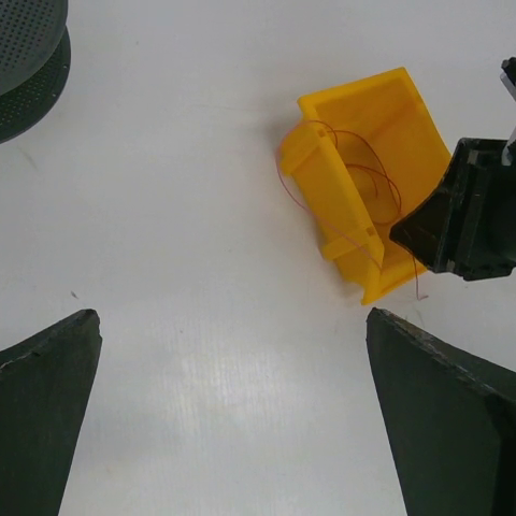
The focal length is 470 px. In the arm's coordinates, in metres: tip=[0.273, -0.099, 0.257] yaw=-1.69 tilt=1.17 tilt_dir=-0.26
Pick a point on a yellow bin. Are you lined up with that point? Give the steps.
Yellow bin: pixel (375, 108)
Going straight down, the gripper lands at: (145, 364)
Error right in the picture ≈ 0.199 m
Error up in the picture ≈ 0.242 m
Picture right, in the arm's axes = (cos(yaw), sin(yaw)) = (cos(-1.69), sin(-1.69)) = (-0.119, -0.993)
Picture up, in the arm's axes = (-sin(yaw), cos(yaw)) = (0.993, -0.119)
Move = error right × picture right + error up × picture up = 0.199 × (-0.119, -0.993) + 0.242 × (0.993, -0.119) = (0.217, -0.226) m
New position = tip + move = (0.273, -0.099) + (0.217, -0.226) = (0.490, -0.325) m
Distance to move = √(0.217² + (-0.226)²) = 0.313 m
Lined up (within 0.02 m)? 0.313 ≥ 0.02, so no
